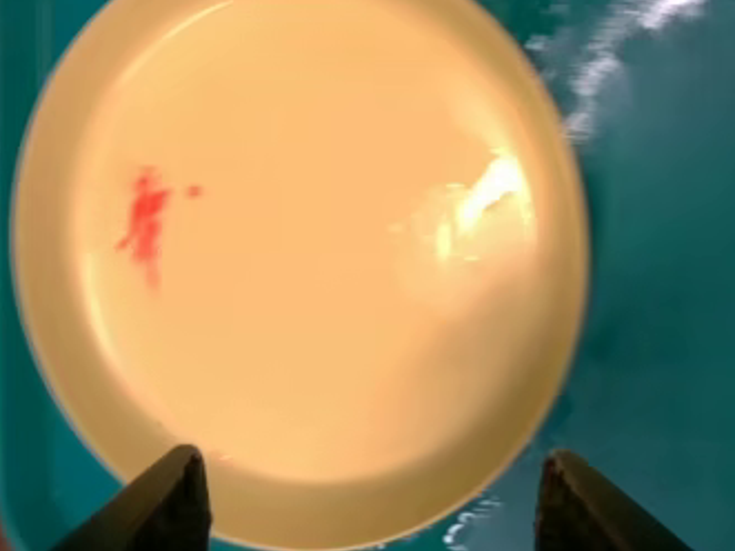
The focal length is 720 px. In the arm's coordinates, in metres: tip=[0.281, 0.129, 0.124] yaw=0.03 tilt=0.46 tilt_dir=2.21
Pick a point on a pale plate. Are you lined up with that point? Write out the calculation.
Pale plate: at (298, 218)
Going straight down, the gripper lands at: (485, 317)
Error right in the image: about -0.060 m
Error up in the image: about 0.028 m
Image right, in the arm's axes = (cos(yaw), sin(yaw)) = (cos(0.03), sin(0.03)) = (1.000, 0.030)
Image up, in the arm's axes = (-sin(yaw), cos(yaw)) = (-0.030, 1.000)
Move = error right * image right + error up * image up = -0.060 * (1.000, 0.030) + 0.028 * (-0.030, 1.000) = (-0.061, 0.026) m
Target = tip + move = (0.281, 0.129) + (-0.061, 0.026) = (0.220, 0.155) m
Length of the move = sqrt((-0.061)^2 + 0.026^2) = 0.066 m
Lined up (within 0.02 m)? 0.066 >= 0.02, so no
